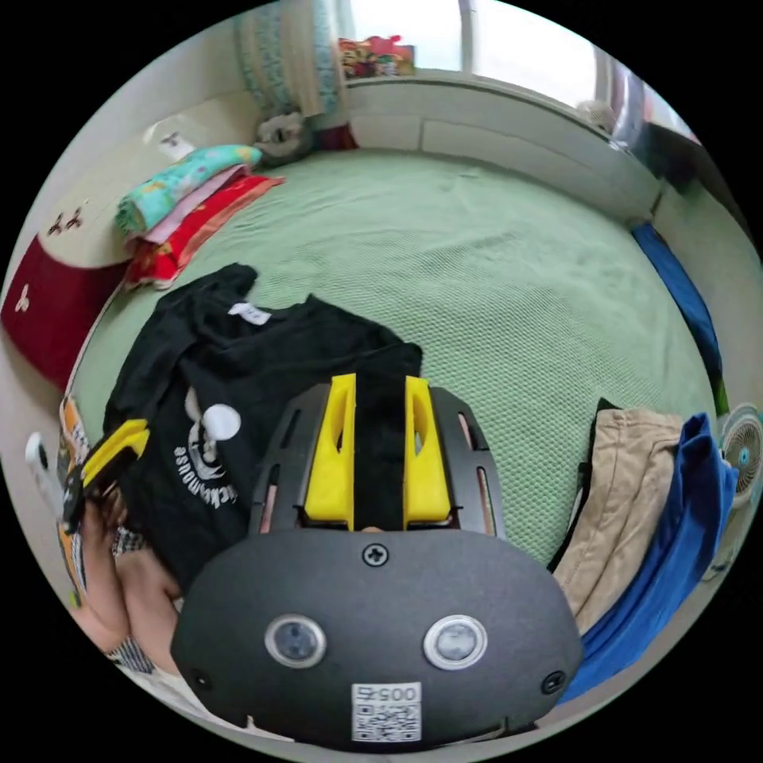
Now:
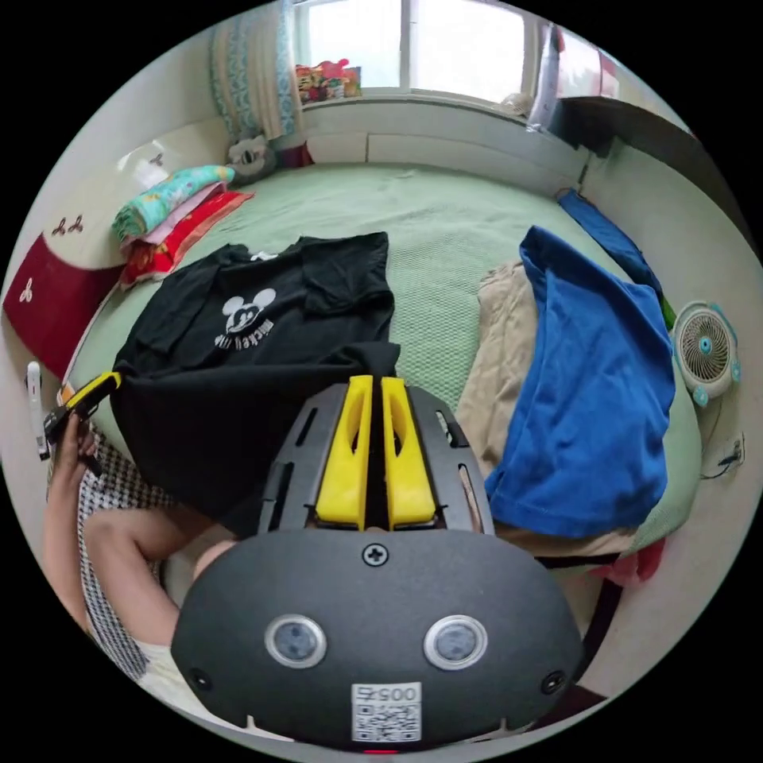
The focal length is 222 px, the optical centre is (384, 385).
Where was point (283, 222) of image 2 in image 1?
[311, 227]
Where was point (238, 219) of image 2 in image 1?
[259, 214]
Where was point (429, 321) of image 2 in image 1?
[513, 478]
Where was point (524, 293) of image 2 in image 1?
[648, 516]
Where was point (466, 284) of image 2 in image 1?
[567, 400]
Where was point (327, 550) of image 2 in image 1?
on the gripper
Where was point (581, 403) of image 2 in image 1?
out of view
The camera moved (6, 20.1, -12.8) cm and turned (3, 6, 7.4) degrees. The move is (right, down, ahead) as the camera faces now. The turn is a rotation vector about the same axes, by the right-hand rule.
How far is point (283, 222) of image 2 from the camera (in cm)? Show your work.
Match in image 1: (311, 227)
Lens distortion: too large to triangulate
Depth by eye ~ 55.7 cm
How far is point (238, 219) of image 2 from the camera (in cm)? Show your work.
Match in image 1: (259, 214)
Lens distortion: too large to triangulate
Depth by eye ~ 63.4 cm
